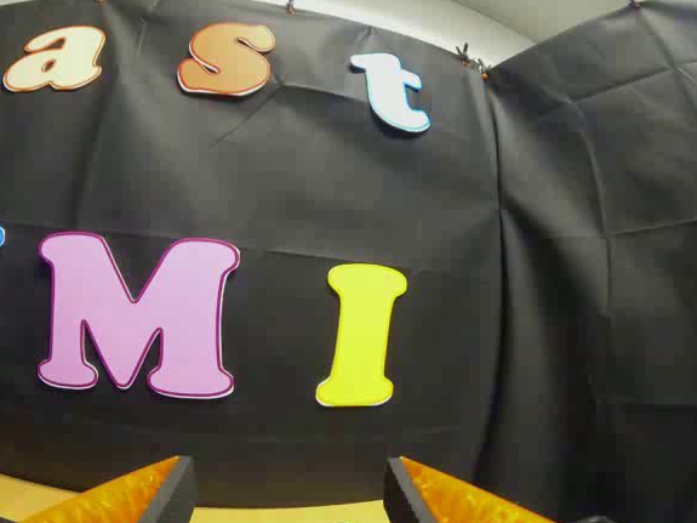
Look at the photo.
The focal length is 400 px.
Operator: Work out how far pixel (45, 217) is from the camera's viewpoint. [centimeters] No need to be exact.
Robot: approx. 63 cm
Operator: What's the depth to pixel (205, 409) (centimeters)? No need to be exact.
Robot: approx. 73 cm
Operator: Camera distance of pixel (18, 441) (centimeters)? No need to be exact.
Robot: approx. 53 cm
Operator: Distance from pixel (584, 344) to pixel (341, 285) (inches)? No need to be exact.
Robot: approx. 24 in
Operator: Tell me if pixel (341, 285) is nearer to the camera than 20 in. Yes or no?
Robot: no
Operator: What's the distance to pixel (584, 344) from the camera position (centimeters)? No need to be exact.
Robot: approx. 79 cm
